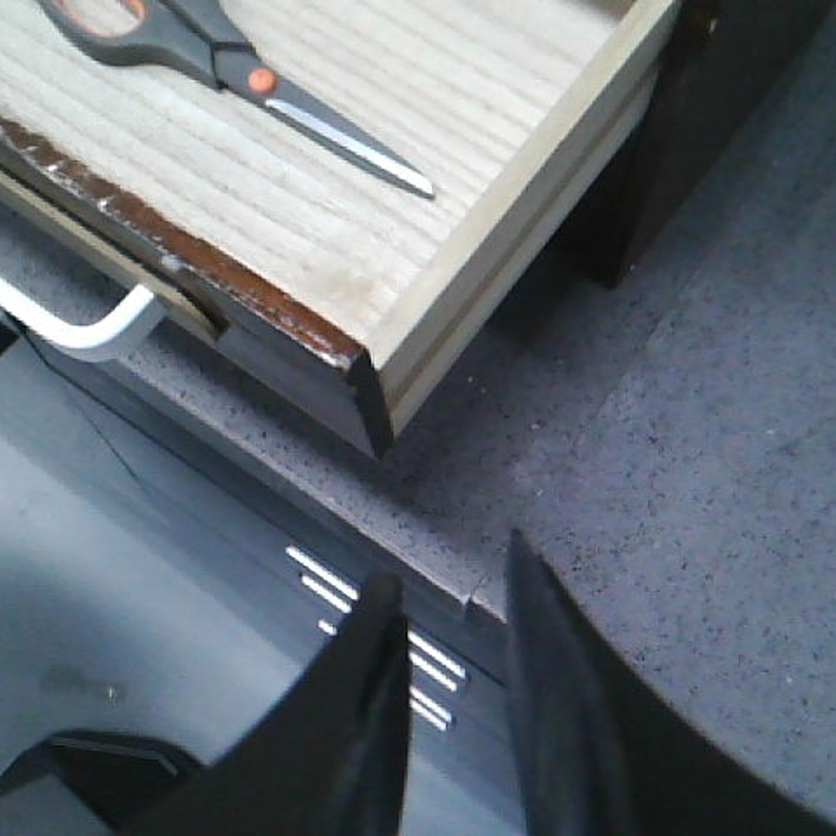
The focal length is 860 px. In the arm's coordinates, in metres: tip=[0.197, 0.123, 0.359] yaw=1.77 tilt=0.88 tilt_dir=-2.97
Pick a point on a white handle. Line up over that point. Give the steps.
White handle: pixel (100, 340)
Where the gripper would land: (447, 800)
Error right in the picture: about -0.106 m
Error up in the picture: about 0.116 m
Picture right, in the arm's axes = (cos(yaw), sin(yaw)) = (cos(1.77), sin(1.77)) = (-0.198, 0.980)
Picture up, in the arm's axes = (-sin(yaw), cos(yaw)) = (-0.980, -0.198)
Move = error right * picture right + error up * picture up = -0.106 * (-0.198, 0.980) + 0.116 * (-0.980, -0.198) = (-0.093, -0.127) m
New position = tip + move = (0.197, 0.123) + (-0.093, -0.127) = (0.104, -0.004) m
Length of the move = sqrt((-0.093)^2 + (-0.127)^2) = 0.157 m
Lined up already (within 0.02 m)? 0.157 >= 0.02, so no
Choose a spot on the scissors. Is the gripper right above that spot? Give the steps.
Scissors: pixel (190, 35)
Where the gripper would land: (447, 800)
Error right in the picture: about -0.097 m
Error up in the picture: about 0.257 m
Picture right, in the arm's axes = (cos(yaw), sin(yaw)) = (cos(1.77), sin(1.77)) = (-0.198, 0.980)
Picture up, in the arm's axes = (-sin(yaw), cos(yaw)) = (-0.980, -0.198)
Move = error right * picture right + error up * picture up = -0.097 * (-0.198, 0.980) + 0.257 * (-0.980, -0.198) = (-0.233, -0.146) m
New position = tip + move = (0.197, 0.123) + (-0.233, -0.146) = (-0.036, -0.023) m
Length of the move = sqrt((-0.233)^2 + (-0.146)^2) = 0.275 m
Lined up (within 0.02 m)? 0.275 >= 0.02, so no
